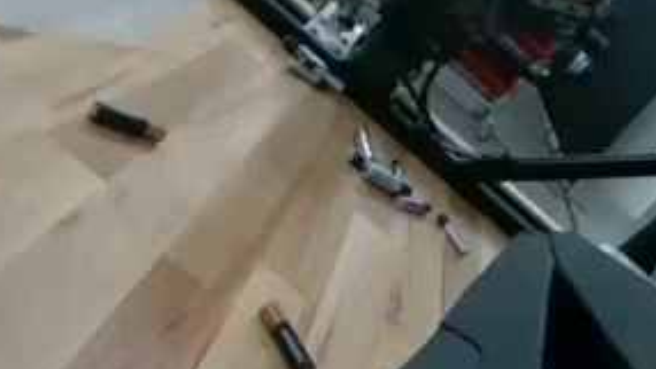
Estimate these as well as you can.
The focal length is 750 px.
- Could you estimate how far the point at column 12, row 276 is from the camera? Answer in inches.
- about 13.1 inches
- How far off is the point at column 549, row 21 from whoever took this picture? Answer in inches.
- about 23.2 inches
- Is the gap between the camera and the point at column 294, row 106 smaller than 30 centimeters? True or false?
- false
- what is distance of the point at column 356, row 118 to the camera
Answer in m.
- about 0.764 meters
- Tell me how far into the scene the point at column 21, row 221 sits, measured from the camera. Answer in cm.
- about 35.9 centimeters
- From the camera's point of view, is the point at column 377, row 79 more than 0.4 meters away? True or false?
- true
